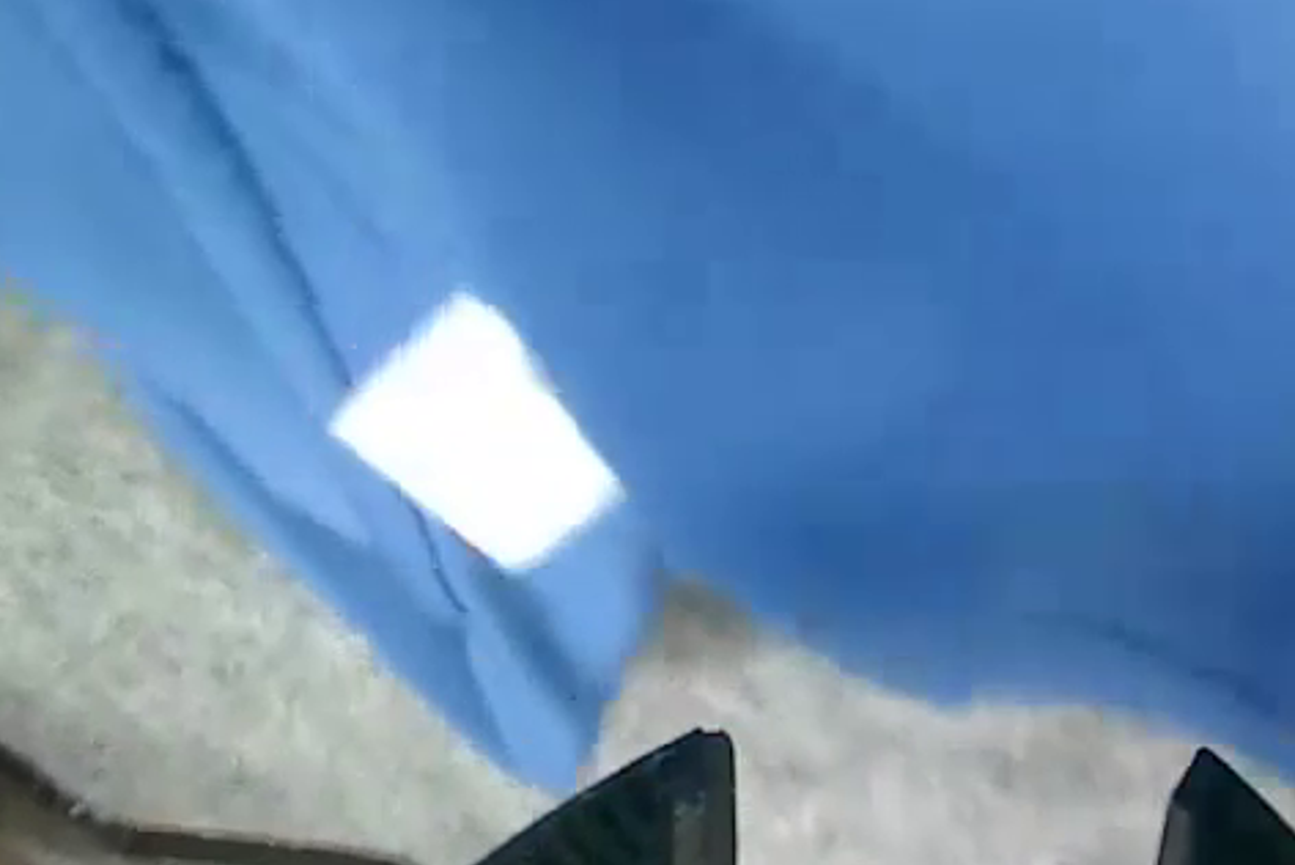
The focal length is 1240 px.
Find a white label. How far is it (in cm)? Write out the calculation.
Position in the image: (476, 432)
Opposite edges: (393, 350), (578, 534)
Span in the image = √((578 - 393)² + (534 - 350)²) = 261 px
True span ≈ 3.2 cm
Distance = focal length × true span / span in the image = 1240 × 3.2 / 261 = 15.2 cm
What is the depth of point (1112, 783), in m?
0.18
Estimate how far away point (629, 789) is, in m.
0.12
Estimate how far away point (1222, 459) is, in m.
0.14
